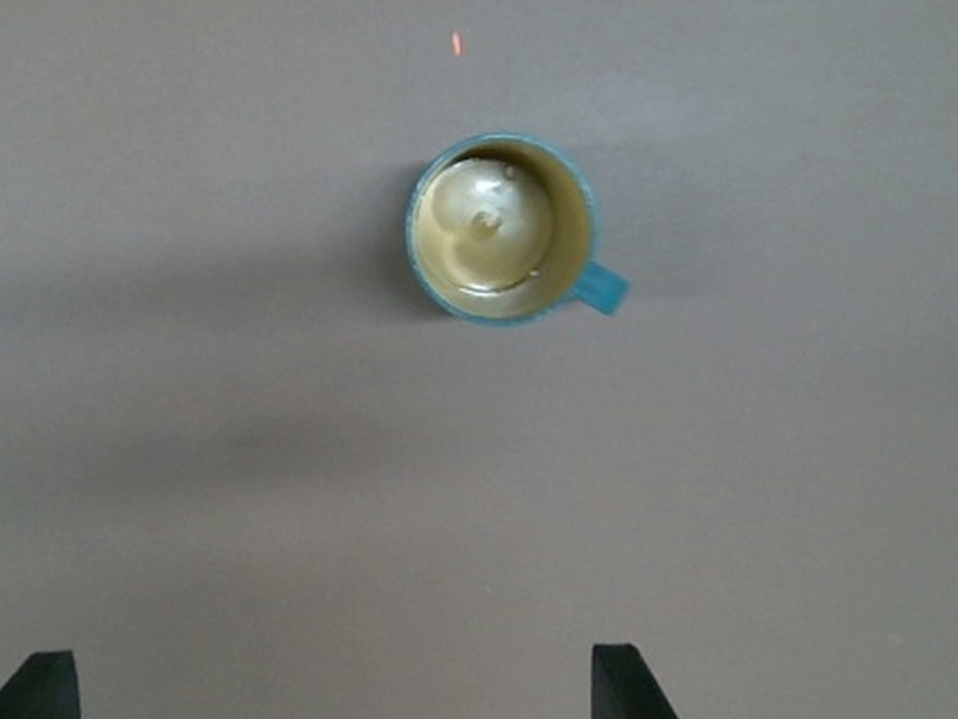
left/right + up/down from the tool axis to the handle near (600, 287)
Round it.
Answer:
right 12 cm, then up 6 cm
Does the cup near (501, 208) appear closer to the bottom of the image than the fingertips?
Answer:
no
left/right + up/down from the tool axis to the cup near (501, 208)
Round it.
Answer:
right 7 cm, then up 10 cm
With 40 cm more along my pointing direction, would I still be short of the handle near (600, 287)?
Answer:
no
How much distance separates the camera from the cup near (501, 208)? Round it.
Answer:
approximately 46 cm
